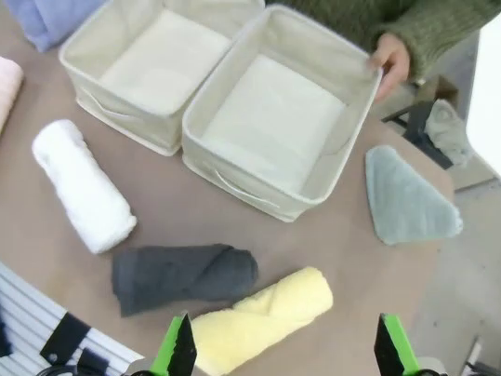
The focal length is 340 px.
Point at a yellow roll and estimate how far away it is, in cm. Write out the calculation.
Position in the image: (258, 322)
Opposite edges: (249, 296), (271, 346)
Span in pixels = √((271 - 249)² + (346 - 296)²) = 55 px
Actual span ≈ 8.0 cm
Distance = focal length · actual span / span in pixels = 340 · 8.0 / 55 = 49.5 cm
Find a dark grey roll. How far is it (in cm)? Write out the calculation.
Position in the image: (184, 276)
Opposite edges: (180, 247), (188, 300)
Span in pixels = √((188 - 180)² + (300 - 247)²) = 54 px
Actual span ≈ 7.6 cm
Distance = focal length · actual span / span in pixels = 340 · 7.6 / 54 = 47.9 cm
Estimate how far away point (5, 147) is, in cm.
44.6
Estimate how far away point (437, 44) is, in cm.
49.0
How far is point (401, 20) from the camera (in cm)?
48.1
